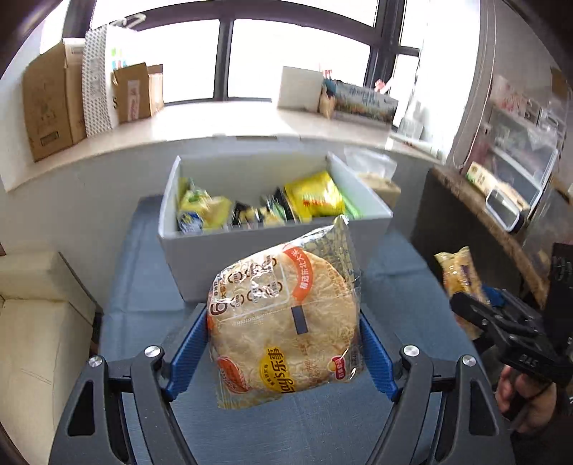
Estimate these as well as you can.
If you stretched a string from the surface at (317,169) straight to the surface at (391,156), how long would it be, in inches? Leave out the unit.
11.0
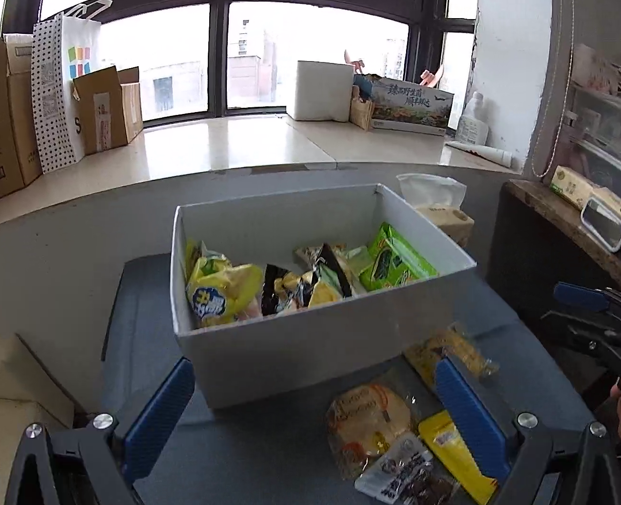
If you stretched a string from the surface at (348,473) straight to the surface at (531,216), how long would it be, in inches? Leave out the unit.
36.0
